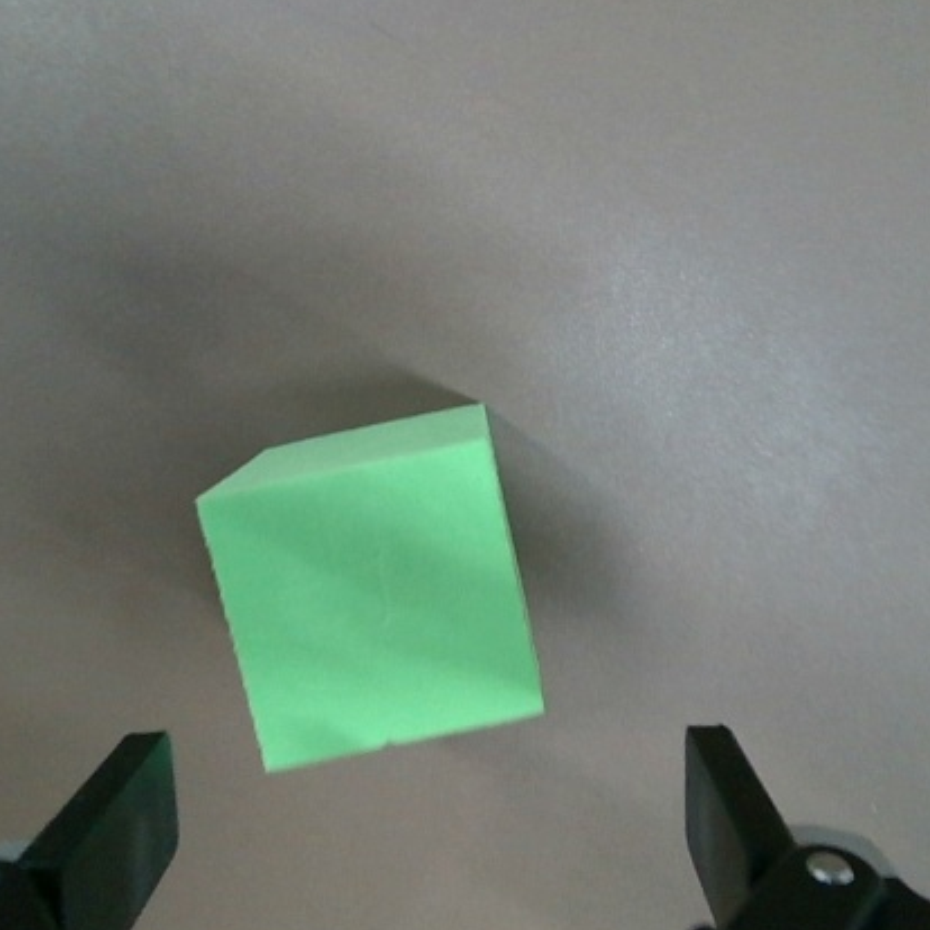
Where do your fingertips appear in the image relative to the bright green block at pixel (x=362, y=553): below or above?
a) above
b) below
b)
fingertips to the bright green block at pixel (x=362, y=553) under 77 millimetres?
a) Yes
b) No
a)
